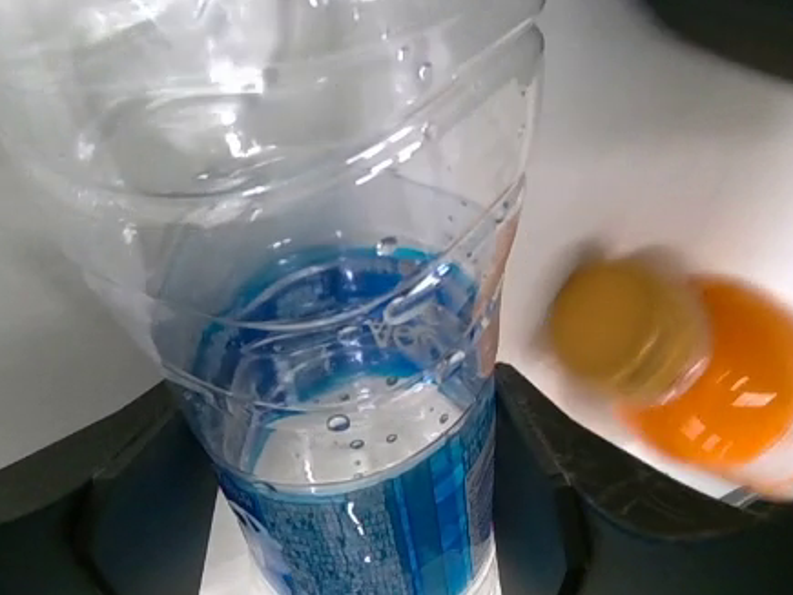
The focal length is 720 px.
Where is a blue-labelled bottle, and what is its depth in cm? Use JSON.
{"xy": [254, 64], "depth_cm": 12.2}
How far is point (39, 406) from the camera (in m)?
0.133
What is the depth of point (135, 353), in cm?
14.0
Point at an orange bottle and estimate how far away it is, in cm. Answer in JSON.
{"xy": [728, 384], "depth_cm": 20.5}
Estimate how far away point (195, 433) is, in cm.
11.6
